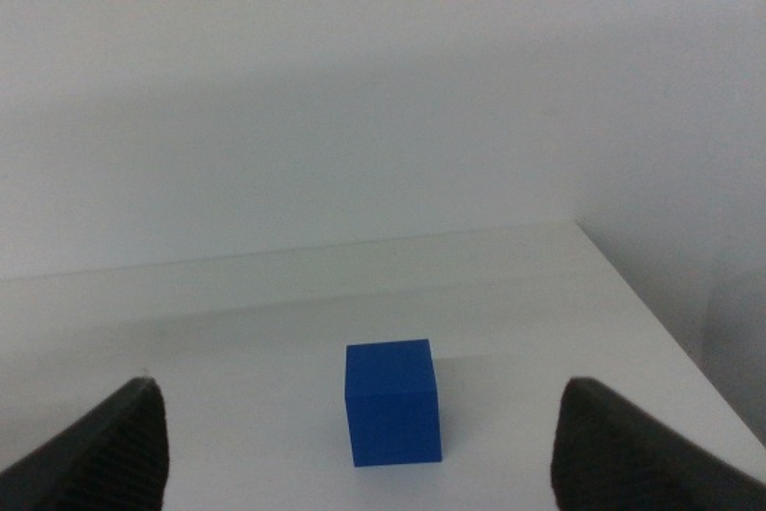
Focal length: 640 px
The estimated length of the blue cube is 6.7 cm.
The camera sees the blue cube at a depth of 34.1 cm.
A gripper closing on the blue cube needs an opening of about 4.8 cm.
